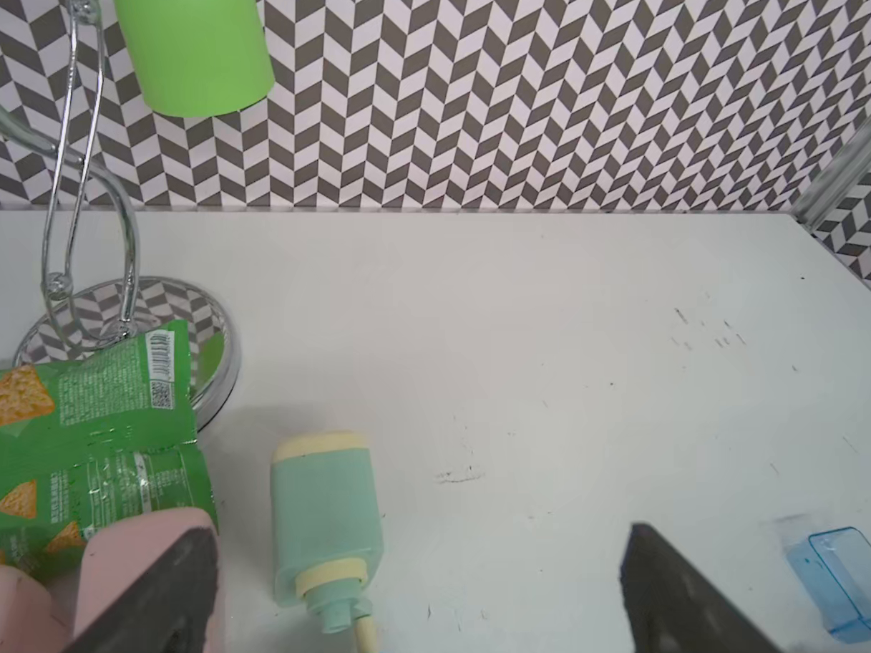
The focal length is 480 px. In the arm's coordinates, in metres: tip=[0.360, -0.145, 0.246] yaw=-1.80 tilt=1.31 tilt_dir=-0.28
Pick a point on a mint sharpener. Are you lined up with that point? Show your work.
Mint sharpener: at (324, 510)
Where the gripper would land, going straight down: below the picture
Gap right in the picture ≈ -0.009 m
Gap up in the picture ≈ 0.066 m
Picture right, in the arm's axes = (cos(yaw), sin(yaw)) = (cos(-1.80), sin(-1.80)) = (-0.227, -0.974)
Picture up, in the arm's axes = (-sin(yaw), cos(yaw)) = (0.974, -0.227)
Move = gap right × picture right + gap up × picture up = -0.009 × (-0.227, -0.974) + 0.066 × (0.974, -0.227) = (0.066, -0.006) m
Target = tip + move = (0.360, -0.145) + (0.066, -0.006) = (0.426, -0.151) m
Distance to move = √(0.066² + (-0.006)²) = 0.066 m
Lined up (within 0.02 m)? 0.066 ≥ 0.02, so no
